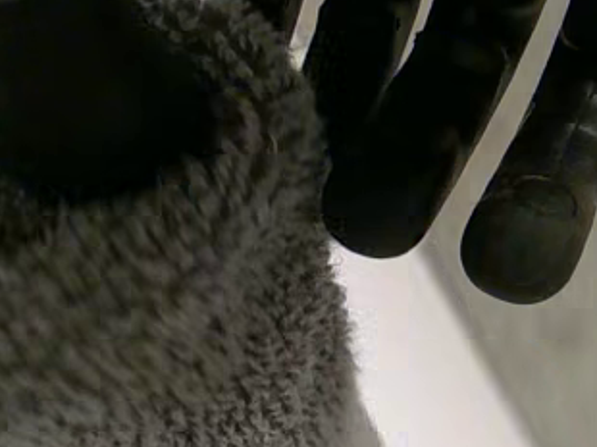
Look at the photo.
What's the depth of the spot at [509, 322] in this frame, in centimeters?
64.3

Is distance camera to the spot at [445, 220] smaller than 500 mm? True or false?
false

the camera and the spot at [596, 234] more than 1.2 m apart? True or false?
false

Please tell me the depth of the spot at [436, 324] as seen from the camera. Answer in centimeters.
61.0

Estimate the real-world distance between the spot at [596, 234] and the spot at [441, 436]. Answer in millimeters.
221

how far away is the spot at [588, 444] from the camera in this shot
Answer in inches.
23.7

